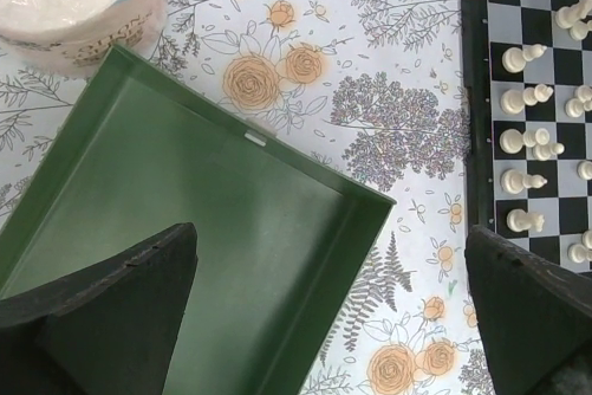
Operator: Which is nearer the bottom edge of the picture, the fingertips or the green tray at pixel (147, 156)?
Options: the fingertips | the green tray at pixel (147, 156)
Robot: the fingertips
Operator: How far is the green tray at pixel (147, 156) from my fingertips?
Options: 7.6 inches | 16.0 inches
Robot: 7.6 inches
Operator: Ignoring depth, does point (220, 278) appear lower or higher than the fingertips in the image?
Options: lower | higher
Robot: lower
